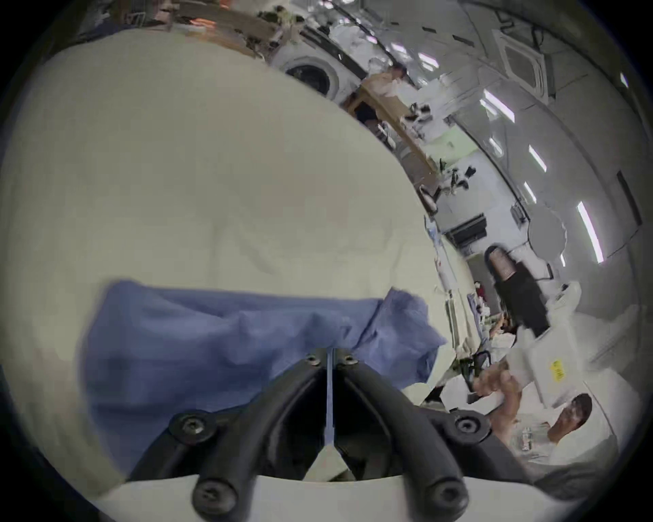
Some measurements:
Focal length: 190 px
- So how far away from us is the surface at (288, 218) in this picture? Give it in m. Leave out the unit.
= 0.227
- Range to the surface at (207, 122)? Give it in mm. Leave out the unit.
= 190
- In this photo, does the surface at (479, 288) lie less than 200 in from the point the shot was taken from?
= yes
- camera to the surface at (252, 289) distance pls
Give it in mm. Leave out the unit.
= 162
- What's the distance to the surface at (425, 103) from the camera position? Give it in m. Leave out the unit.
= 4.273
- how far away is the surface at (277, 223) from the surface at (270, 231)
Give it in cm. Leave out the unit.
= 1.6
